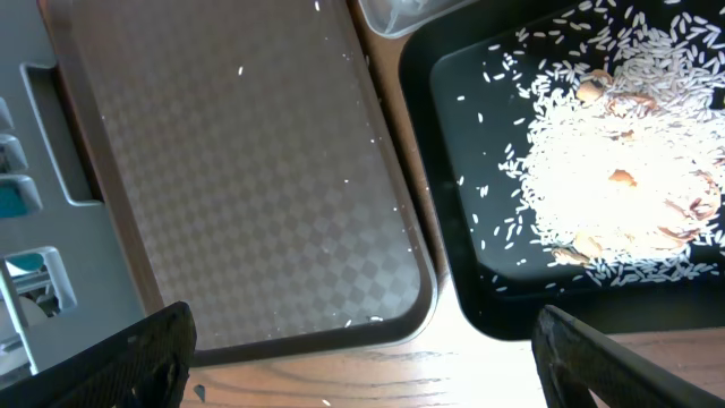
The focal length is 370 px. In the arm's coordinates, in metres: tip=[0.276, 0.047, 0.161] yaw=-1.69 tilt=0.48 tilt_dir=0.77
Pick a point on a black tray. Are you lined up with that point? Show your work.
Black tray: at (446, 49)
Going straight down, the gripper lands at: (448, 230)
Error right in the image ≈ -0.007 m
Error up in the image ≈ 0.112 m
Image right, in the arm's axes = (cos(yaw), sin(yaw)) = (cos(-1.69), sin(-1.69)) = (-0.119, -0.993)
Image up, in the arm's axes = (-sin(yaw), cos(yaw)) = (0.993, -0.119)
Move = error right × image right + error up × image up = -0.007 × (-0.119, -0.993) + 0.112 × (0.993, -0.119) = (0.112, -0.006) m
Target = tip + move = (0.276, 0.047) + (0.112, -0.006) = (0.388, 0.041) m
Length of the move = √(0.112² + (-0.006)²) = 0.112 m
Lined up (within 0.02 m)? 0.112 ≥ 0.02, so no
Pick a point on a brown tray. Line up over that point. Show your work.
Brown tray: at (222, 98)
Going straight down, the gripper lands at: (448, 230)
Error right in the image ≈ -0.193 m
Error up in the image ≈ 0.093 m
Image right, in the arm's axes = (cos(yaw), sin(yaw)) = (cos(-1.69), sin(-1.69)) = (-0.119, -0.993)
Image up, in the arm's axes = (-sin(yaw), cos(yaw)) = (0.993, -0.119)
Move = error right × image right + error up × image up = -0.193 × (-0.119, -0.993) + 0.093 × (0.993, -0.119) = (0.115, 0.181) m
Target = tip + move = (0.276, 0.047) + (0.115, 0.181) = (0.391, 0.228) m
Length of the move = √(0.115² + 0.181²) = 0.214 m
Lined up before the move (within 0.02 m)? 0.214 ≥ 0.02, so no
